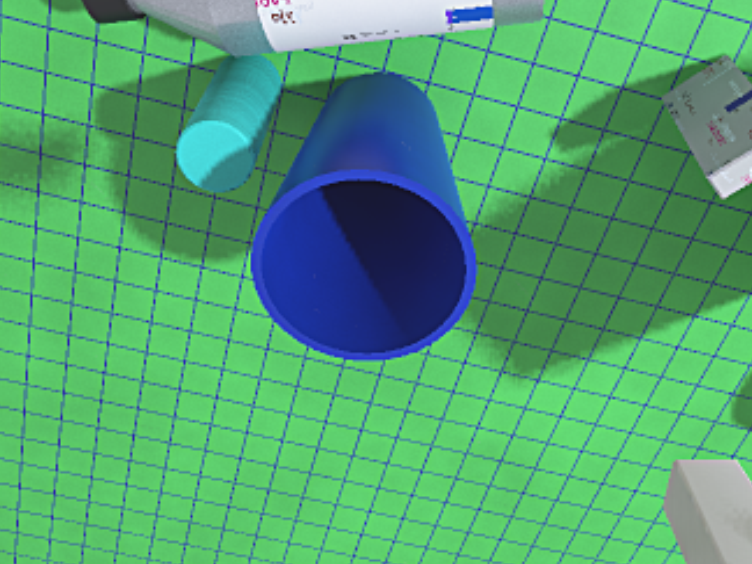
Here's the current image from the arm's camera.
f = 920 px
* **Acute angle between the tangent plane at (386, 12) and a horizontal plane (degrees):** 32
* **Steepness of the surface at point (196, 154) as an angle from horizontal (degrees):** 0
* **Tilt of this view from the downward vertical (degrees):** 33
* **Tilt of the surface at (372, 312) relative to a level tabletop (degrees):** 84
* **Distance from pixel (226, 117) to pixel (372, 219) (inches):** 2.9
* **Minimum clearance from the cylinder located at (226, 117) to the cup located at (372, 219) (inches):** 0.4
